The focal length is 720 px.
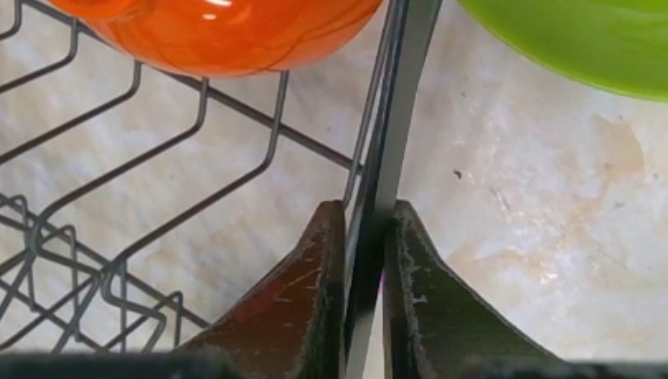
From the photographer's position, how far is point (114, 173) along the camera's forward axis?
31.5 centimetres

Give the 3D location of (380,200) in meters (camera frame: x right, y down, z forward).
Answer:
(0.009, 0.002, 0.129)

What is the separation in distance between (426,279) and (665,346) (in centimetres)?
16.1

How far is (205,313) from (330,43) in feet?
0.609

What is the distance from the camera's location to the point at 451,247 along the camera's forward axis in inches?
9.90

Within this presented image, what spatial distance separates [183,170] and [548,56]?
0.173m

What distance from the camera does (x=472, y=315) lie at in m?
0.087

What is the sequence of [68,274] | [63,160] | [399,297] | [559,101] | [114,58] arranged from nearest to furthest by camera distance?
[399,297] < [559,101] < [114,58] < [63,160] < [68,274]

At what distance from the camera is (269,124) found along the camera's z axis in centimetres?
26.7

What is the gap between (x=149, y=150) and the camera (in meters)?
0.310

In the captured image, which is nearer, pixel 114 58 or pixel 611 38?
pixel 611 38

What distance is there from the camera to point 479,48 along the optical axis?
8.28 inches

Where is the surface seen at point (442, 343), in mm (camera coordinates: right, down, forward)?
(12, 16, 77)

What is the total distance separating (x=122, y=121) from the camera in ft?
1.017

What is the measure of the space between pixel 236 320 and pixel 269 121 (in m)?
0.183

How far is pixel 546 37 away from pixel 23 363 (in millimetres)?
168

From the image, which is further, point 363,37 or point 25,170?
point 25,170

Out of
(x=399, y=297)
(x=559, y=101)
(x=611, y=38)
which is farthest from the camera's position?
(x=559, y=101)

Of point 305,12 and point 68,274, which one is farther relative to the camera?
point 68,274

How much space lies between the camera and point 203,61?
18.8 cm

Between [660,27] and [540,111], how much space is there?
0.154ft

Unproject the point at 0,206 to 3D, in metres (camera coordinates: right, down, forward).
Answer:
(-0.175, 0.008, 0.394)

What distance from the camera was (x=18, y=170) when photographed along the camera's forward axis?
370 mm
